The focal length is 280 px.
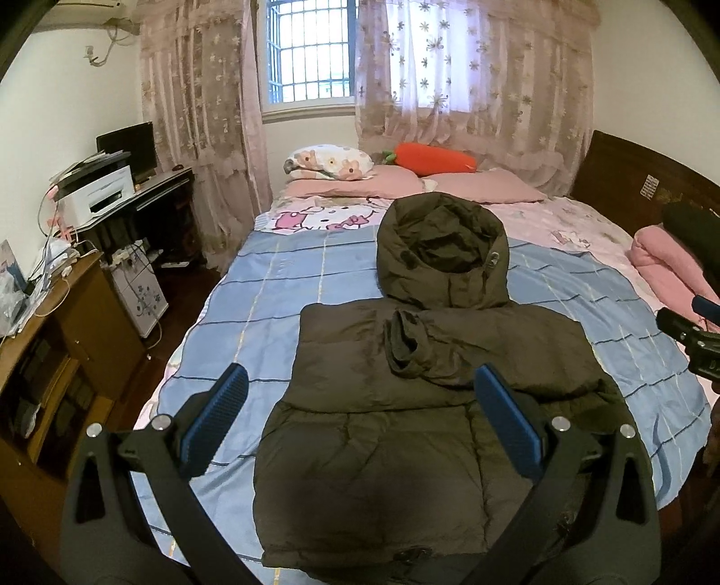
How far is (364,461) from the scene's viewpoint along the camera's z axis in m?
0.297

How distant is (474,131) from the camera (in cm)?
136.6

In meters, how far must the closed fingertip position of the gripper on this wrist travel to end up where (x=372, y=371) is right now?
0.262

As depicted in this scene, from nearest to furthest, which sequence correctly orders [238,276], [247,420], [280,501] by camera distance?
[280,501]
[247,420]
[238,276]

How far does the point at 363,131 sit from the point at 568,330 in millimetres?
1420

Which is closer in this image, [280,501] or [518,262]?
[280,501]

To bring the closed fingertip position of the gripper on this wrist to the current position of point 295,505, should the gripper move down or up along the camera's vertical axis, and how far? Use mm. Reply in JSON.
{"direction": "down", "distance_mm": 210}

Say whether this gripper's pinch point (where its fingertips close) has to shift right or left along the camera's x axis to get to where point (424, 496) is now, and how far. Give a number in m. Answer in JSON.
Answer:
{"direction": "right", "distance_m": 0.075}

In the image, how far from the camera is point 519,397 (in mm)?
83

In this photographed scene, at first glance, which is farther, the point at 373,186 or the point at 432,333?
the point at 373,186

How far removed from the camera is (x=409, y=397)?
1.183 ft

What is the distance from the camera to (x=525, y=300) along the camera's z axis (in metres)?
0.610

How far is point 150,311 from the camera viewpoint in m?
1.178

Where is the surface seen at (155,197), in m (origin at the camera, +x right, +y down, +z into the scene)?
(-1.097, -0.473, 1.121)

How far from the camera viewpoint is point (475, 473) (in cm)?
27.7

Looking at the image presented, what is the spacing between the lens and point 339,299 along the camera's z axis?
2.085 feet

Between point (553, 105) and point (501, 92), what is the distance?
413 mm

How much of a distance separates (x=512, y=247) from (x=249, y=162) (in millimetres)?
1432

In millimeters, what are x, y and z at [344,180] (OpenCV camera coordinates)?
(-79, -488, 1220)

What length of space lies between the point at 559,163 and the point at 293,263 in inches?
71.56

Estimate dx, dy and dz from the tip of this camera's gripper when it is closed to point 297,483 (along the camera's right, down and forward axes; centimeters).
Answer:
(-7.4, 19.5, 12.6)

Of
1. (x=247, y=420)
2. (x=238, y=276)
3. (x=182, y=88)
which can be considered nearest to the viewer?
(x=247, y=420)

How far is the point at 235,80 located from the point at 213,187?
2.218 ft

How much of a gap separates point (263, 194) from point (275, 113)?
0.513 m

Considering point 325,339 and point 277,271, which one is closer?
point 325,339

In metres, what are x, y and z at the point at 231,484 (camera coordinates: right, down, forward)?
(-0.183, 0.280, 0.285)

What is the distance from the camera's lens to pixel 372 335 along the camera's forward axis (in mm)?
440
